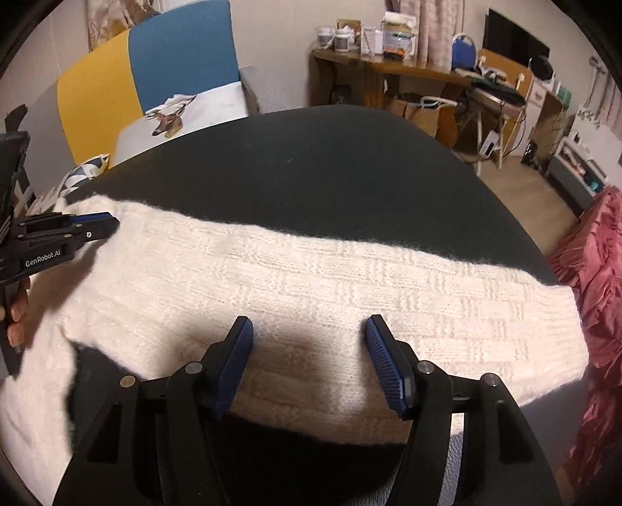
If I'm looking through this camera, how far away is point (287, 230)?
(1) 17 cm
(2) 26 cm
(1) 17 cm
What's the depth of the cream knitted sweater at (311, 280) in this frame?
(1) 21 cm
(2) 14 cm
(2) 14 cm
Estimate how far from the lens the dark table at (331, 175) is.
(1) 10 cm
(2) 43 cm
(3) 90 cm
(4) 21 cm
(4) 21 cm
Which one is closer up, point (369, 327) or point (130, 291)?
(1) point (369, 327)
(2) point (130, 291)
(1) point (369, 327)
